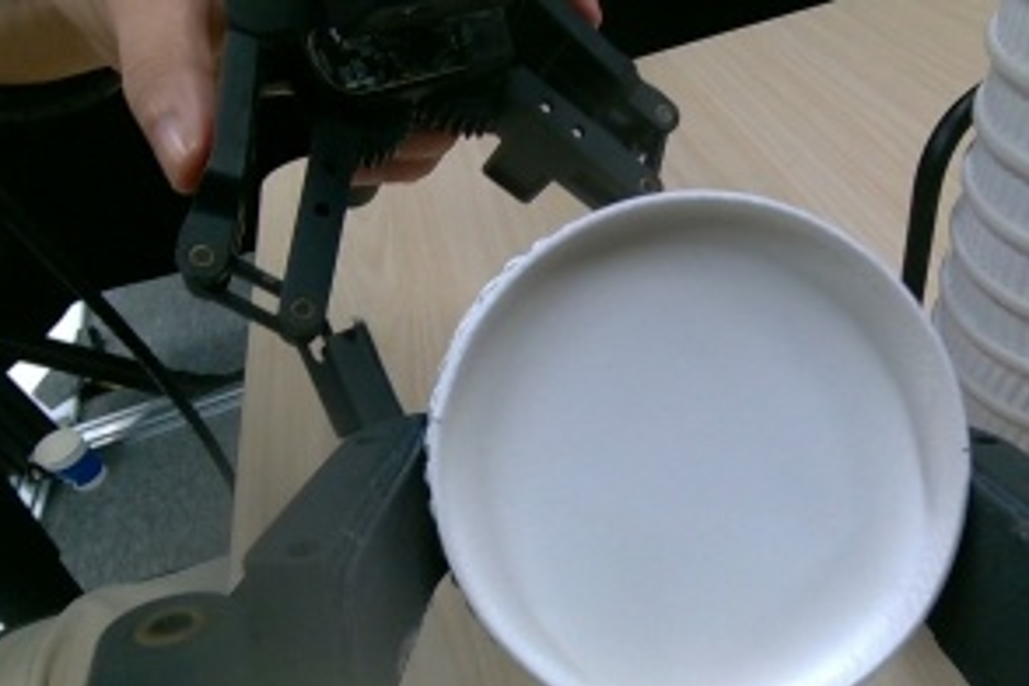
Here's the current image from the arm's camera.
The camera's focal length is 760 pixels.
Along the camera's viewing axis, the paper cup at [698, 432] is 8.3 centimeters out.
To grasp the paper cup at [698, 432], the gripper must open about 5.7 centimeters.
